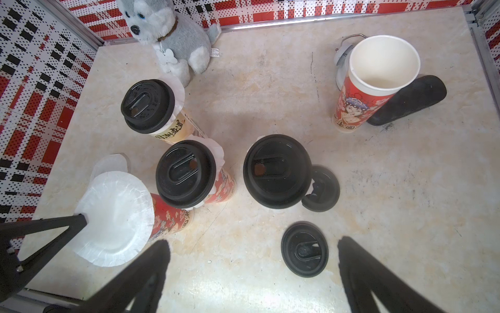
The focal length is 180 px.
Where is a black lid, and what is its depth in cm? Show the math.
Position in the image: (186, 171)
Edge pixels: (165, 153), (206, 195)
Size in pixels = sqrt((206 - 165)^2 + (195 - 153)^2) = 59 px
Physical size: about 8.2 cm
Depth = focal length * physical size / size in pixels = 180 * 8.2 / 59 = 25.0 cm
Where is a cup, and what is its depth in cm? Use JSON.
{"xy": [155, 114], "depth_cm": 27.4}
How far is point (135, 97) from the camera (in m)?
0.28
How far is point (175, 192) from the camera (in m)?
0.23
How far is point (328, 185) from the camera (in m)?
0.36
